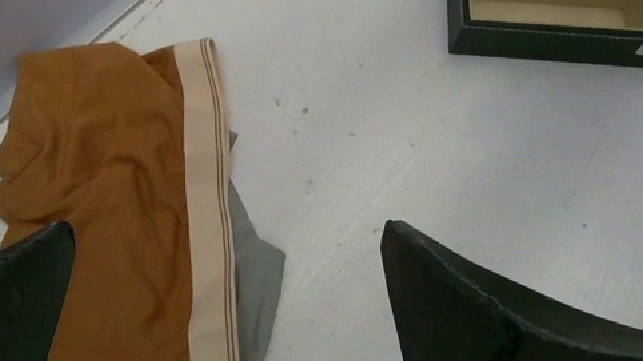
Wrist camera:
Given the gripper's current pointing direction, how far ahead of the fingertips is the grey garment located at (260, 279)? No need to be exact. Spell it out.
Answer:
eleven centimetres
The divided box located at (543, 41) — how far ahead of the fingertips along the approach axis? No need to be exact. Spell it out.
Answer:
twenty-nine centimetres
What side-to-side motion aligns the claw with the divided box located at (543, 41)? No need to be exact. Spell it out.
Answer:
right: twenty-six centimetres
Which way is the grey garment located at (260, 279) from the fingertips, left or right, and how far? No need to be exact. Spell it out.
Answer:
right: one centimetre
